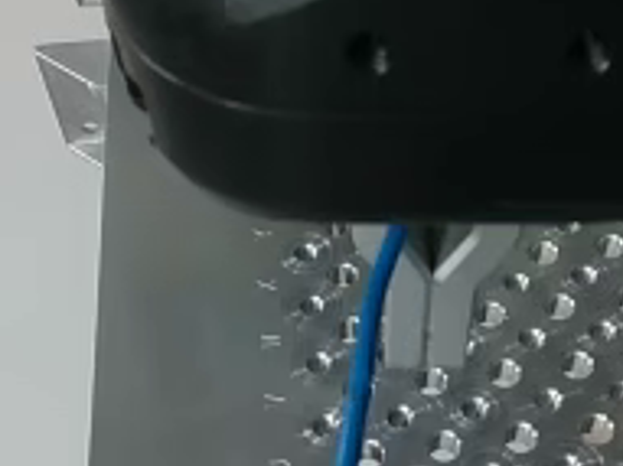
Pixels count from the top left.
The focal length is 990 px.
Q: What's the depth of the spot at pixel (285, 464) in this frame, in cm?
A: 25.3 centimetres
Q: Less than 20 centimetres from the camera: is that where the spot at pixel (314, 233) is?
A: no
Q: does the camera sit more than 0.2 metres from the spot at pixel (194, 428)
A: yes
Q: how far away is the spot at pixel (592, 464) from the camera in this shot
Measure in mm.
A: 246 millimetres
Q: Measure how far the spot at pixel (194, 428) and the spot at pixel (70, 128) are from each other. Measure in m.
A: 0.183 metres
